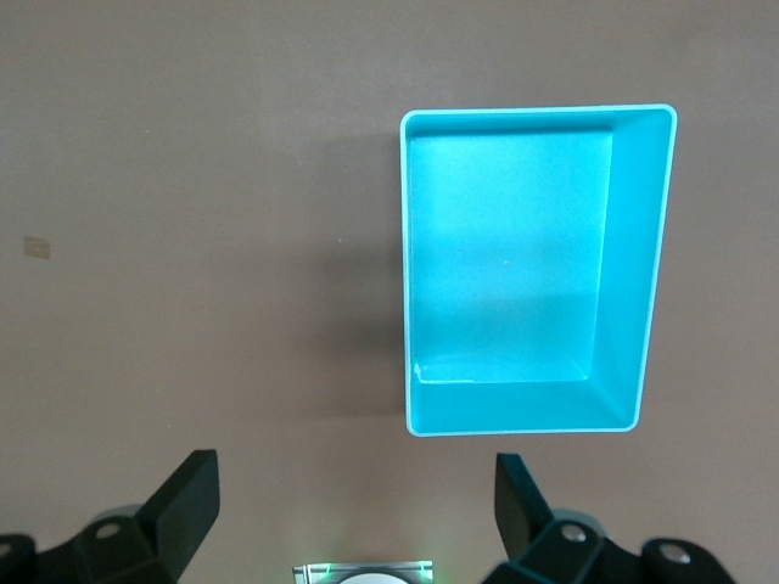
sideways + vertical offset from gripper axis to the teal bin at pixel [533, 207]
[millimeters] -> 172 millimeters right, 114 millimeters up
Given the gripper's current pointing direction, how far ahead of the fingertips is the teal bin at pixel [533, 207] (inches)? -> 14.8 inches
